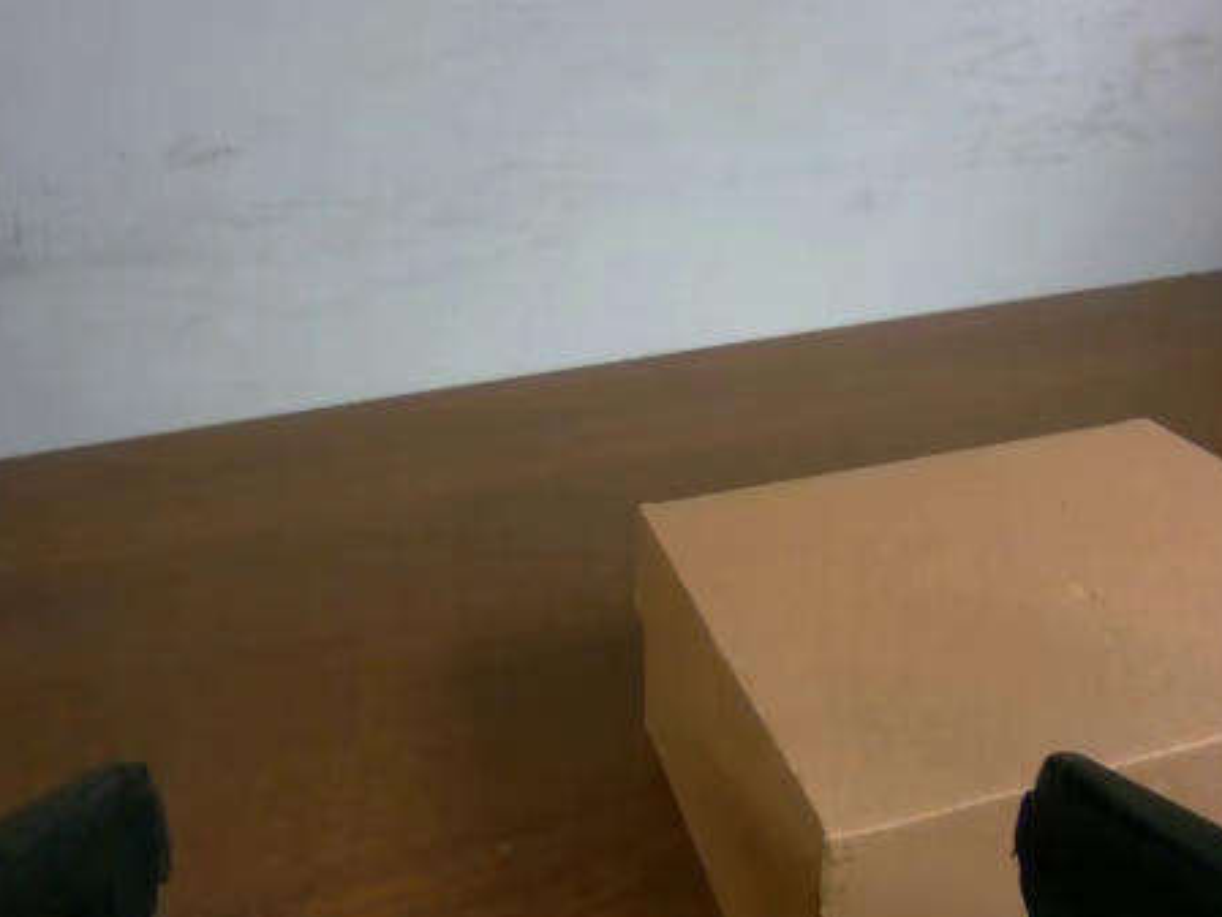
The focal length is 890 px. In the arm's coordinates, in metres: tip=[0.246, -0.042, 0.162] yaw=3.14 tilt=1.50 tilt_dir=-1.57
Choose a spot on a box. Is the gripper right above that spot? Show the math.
Box: pixel (940, 616)
Where the gripper would land: below the picture
Gap right in the picture ≈ 0.085 m
Gap up in the picture ≈ 0.120 m
Picture right, in the arm's axes = (cos(yaw), sin(yaw)) = (cos(3.14), sin(3.14)) = (-1.000, 0.002)
Picture up, in the arm's axes = (-sin(yaw), cos(yaw)) = (-0.002, -1.000)
Move = gap right × picture right + gap up × picture up = 0.085 × (-1.000, 0.002) + 0.120 × (-0.002, -1.000) = (-0.085, -0.120) m
New position = tip + move = (0.246, -0.042) + (-0.085, -0.120) = (0.161, -0.162) m
Length of the move = √((-0.085)² + (-0.120)²) = 0.147 m
Lined up (within 0.02 m)? 0.147 ≥ 0.02, so no
